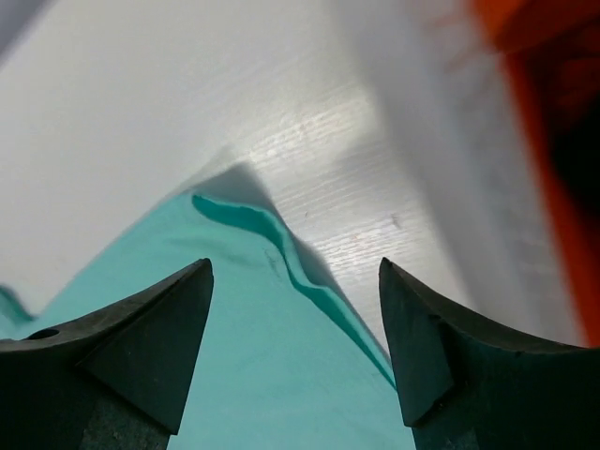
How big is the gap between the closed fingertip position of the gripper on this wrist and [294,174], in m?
0.075

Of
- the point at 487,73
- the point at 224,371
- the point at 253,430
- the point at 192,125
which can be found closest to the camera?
the point at 487,73

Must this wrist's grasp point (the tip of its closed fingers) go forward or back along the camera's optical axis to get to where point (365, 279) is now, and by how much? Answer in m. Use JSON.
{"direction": "forward", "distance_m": 0.075}

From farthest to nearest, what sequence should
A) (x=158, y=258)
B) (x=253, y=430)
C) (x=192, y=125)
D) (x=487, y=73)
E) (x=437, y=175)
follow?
(x=253, y=430) > (x=158, y=258) > (x=192, y=125) > (x=437, y=175) > (x=487, y=73)

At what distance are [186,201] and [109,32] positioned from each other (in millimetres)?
107

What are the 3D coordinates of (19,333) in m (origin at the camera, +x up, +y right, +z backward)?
(-0.128, -0.336, -0.424)

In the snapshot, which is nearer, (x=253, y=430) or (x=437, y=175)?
(x=437, y=175)

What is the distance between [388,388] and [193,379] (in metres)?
0.184

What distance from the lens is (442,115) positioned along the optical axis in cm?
16.9

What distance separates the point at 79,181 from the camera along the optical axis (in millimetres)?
275

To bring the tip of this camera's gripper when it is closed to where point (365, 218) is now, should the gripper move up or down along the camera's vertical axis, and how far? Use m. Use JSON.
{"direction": "up", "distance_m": 0.021}

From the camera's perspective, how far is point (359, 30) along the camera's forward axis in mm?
165

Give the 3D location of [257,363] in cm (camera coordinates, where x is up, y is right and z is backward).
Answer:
(-11.2, -4.0, -29.5)

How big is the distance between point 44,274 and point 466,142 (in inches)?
15.05

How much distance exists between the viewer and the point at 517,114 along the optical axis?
15.8cm

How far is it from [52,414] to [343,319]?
0.645 feet

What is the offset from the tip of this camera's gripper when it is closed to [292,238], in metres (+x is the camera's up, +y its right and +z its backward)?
(0.009, -0.004, -0.079)

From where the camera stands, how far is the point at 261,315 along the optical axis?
268 millimetres

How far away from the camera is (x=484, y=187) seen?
0.579 feet

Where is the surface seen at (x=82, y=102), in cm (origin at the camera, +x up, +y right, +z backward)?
(7.9, -14.8, -24.0)

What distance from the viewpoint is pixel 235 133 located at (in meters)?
0.210

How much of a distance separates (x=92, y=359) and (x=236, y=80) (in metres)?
0.164

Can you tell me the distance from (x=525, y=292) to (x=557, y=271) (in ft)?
0.063

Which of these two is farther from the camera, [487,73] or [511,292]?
[511,292]

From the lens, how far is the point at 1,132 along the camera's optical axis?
11.12 inches

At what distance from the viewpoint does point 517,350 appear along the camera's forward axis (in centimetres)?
6.2

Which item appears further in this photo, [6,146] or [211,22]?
[6,146]
